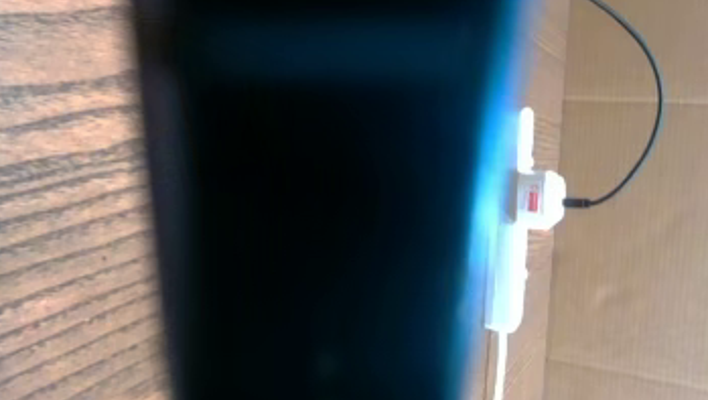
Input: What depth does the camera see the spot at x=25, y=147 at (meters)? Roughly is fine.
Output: 0.16 meters
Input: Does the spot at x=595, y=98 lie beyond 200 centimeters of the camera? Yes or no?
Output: No
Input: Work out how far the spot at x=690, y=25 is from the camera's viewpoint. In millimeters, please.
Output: 898 millimeters
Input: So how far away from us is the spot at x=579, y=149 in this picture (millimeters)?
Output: 958 millimeters
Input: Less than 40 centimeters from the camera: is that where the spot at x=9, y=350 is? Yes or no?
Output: Yes
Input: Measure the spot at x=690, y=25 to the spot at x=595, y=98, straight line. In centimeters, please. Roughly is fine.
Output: 15 centimeters
